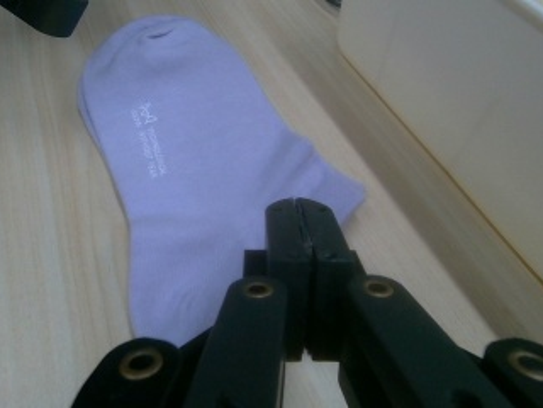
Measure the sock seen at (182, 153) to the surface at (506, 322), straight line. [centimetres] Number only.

14.7

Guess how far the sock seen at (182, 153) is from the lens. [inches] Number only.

6.6

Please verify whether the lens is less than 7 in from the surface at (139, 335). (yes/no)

yes

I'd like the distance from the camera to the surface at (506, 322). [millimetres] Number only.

138

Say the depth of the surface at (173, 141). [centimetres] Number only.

17.1

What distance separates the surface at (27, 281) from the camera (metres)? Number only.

0.134

